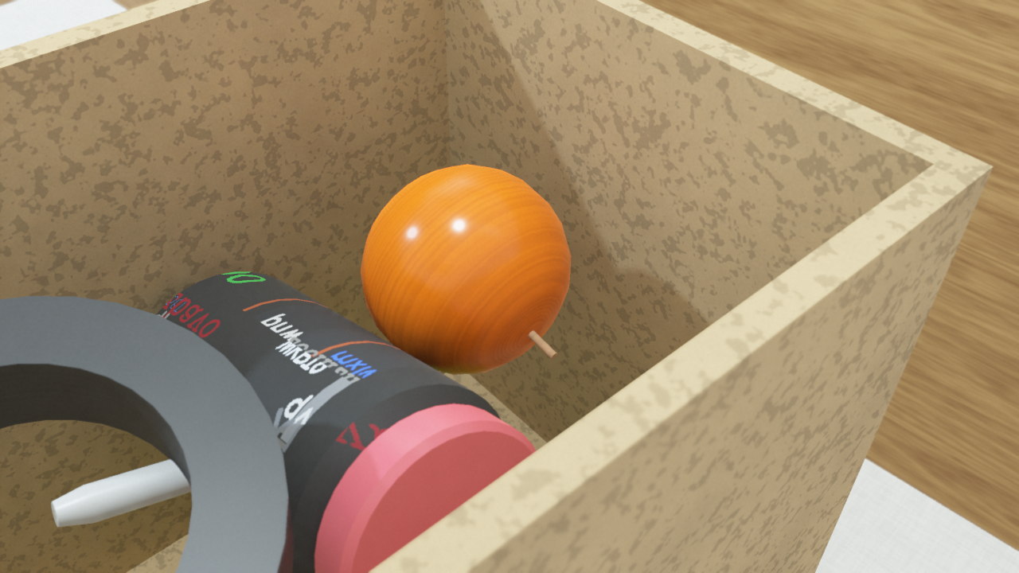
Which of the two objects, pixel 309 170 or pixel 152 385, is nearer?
pixel 152 385

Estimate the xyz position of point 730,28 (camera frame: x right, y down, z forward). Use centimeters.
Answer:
(16.6, -19.4, 70.6)

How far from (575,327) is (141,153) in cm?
16.9

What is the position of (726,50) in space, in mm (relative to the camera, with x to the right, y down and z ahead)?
(59, -64, 253)

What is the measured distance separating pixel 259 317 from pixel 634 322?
130 mm

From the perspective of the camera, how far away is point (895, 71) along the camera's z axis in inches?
24.90

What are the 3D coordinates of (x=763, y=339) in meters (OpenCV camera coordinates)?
(0.047, 0.010, 0.174)

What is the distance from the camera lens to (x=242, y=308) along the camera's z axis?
0.289 meters

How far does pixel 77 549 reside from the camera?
35.2 cm

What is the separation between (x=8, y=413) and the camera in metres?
0.219

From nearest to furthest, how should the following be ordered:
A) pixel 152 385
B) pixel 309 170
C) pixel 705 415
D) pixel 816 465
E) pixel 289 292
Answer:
1. pixel 705 415
2. pixel 152 385
3. pixel 816 465
4. pixel 289 292
5. pixel 309 170

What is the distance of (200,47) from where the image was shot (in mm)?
278

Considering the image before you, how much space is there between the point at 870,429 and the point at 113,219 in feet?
0.772

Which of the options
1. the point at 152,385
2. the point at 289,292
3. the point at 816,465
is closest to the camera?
the point at 152,385

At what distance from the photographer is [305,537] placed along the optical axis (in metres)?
0.226

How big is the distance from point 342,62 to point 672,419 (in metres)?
0.202

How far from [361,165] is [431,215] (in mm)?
91

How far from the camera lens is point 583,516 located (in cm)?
15.8

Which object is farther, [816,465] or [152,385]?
[816,465]

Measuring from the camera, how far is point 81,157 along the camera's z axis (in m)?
0.271

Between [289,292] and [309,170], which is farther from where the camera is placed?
[309,170]

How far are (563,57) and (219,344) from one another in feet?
0.452

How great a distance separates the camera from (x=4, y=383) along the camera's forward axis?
0.689ft
